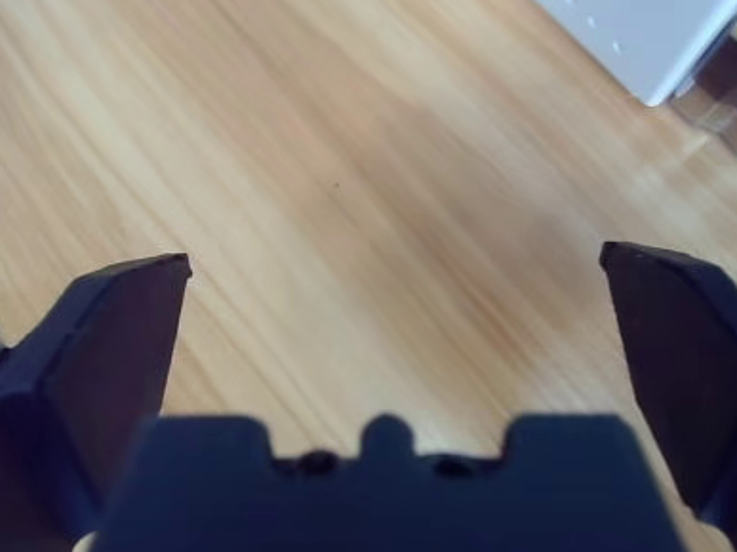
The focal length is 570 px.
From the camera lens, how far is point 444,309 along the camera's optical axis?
219 mm

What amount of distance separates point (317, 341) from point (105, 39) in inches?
6.57

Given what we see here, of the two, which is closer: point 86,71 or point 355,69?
point 355,69

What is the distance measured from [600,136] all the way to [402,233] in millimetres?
83

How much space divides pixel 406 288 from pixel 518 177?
0.06 meters

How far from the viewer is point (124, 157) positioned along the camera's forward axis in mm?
253

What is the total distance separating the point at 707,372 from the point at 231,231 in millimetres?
193

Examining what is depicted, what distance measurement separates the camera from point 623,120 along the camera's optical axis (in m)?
0.21

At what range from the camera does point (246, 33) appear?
0.798 feet

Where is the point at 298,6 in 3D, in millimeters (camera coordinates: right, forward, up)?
(-29, 239, 113)

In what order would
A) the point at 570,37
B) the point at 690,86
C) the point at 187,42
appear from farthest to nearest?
the point at 187,42 > the point at 570,37 > the point at 690,86

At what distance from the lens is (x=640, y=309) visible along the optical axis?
0.10 m

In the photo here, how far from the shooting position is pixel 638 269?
0.346ft

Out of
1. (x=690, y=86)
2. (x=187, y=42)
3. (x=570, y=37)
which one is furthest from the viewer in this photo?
(x=187, y=42)

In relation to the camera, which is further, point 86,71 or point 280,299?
point 86,71

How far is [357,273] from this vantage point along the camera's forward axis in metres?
0.23

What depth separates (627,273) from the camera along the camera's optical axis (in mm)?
110

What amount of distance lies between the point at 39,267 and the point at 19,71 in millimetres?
92

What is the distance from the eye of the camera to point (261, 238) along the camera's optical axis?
0.24 meters

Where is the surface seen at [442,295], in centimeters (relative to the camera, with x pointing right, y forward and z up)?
(2.9, 21.9, -0.8)

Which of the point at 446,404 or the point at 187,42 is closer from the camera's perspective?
the point at 446,404

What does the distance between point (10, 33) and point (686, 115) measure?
0.30 meters

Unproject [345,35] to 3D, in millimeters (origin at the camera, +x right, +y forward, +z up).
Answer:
(-9, 234, 99)
